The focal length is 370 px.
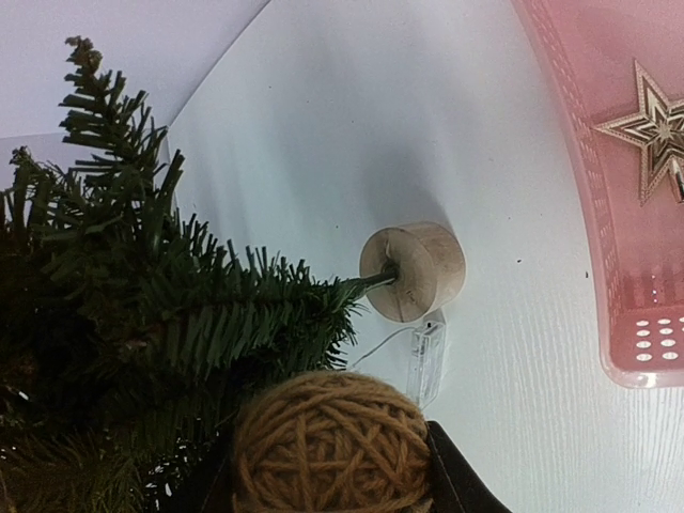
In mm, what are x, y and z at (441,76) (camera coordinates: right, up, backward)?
(87, 146, -265)

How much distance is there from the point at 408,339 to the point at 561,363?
5.72 inches

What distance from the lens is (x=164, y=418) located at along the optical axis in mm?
106

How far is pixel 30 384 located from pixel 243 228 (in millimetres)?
458

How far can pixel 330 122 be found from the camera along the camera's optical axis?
36.3 centimetres

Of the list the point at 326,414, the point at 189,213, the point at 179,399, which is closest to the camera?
the point at 326,414

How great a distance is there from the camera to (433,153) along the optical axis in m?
0.286

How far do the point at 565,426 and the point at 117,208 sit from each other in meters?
0.319

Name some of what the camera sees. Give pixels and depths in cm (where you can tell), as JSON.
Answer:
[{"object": "wooden star", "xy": [652, 129]}, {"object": "brown twine ball", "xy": [331, 433], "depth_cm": 7.5}, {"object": "small clear battery box", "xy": [428, 358]}, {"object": "pink basket", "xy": [592, 235], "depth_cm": 14.0}]

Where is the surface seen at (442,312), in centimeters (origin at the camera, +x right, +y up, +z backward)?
(9.4, -4.8, -30.6)

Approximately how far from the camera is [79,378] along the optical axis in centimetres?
8.7

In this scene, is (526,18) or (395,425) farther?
(526,18)

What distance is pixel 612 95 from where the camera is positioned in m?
0.175

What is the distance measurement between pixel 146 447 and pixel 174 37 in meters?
0.551

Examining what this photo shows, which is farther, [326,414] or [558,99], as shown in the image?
[558,99]

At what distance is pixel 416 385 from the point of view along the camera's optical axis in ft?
1.107

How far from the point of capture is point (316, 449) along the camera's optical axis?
0.073 meters

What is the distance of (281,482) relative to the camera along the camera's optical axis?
0.217 ft
